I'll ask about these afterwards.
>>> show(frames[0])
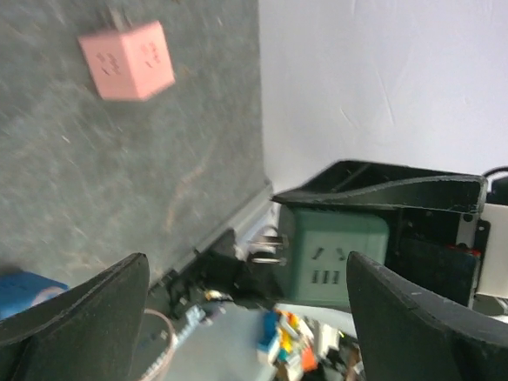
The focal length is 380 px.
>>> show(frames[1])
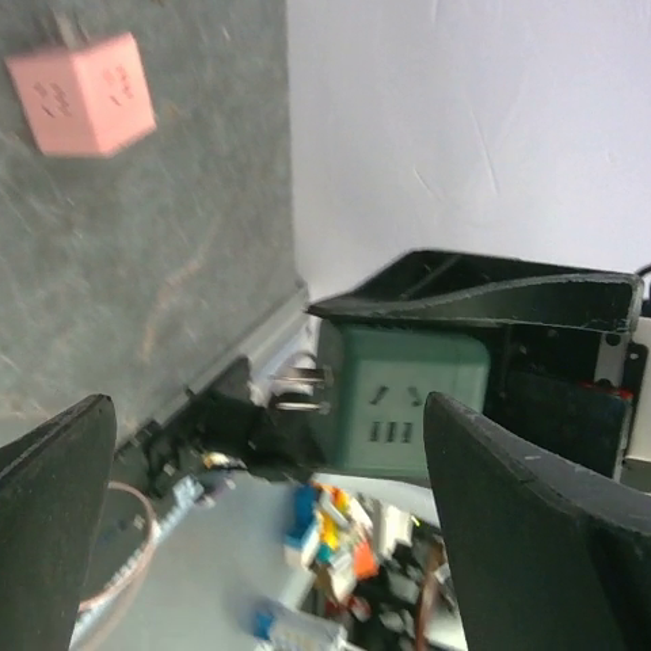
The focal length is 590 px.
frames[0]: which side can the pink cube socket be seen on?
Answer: left
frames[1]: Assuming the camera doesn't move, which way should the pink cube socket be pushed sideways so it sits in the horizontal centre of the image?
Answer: right
